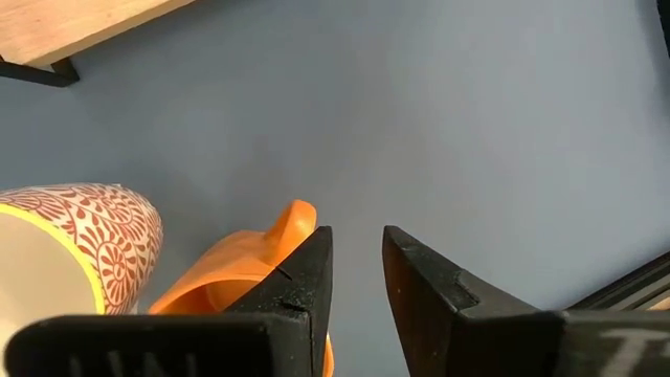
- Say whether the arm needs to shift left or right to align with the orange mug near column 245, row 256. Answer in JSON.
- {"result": "left"}
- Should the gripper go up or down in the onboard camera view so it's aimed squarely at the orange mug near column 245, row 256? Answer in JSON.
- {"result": "down"}
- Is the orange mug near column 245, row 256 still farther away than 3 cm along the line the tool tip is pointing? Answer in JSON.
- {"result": true}
